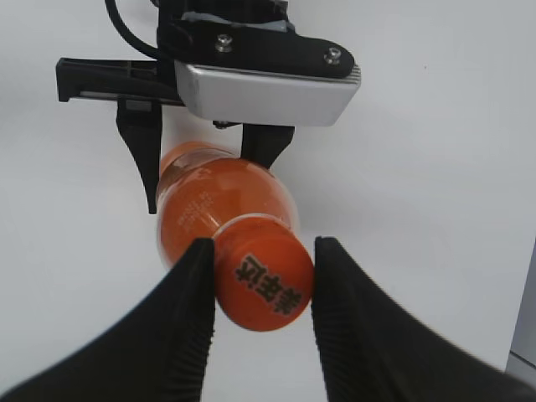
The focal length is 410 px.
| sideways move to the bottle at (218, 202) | 1.6 centimetres to the left |
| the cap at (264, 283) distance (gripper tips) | 0.9 centimetres |
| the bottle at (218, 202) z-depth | 14.3 centimetres |
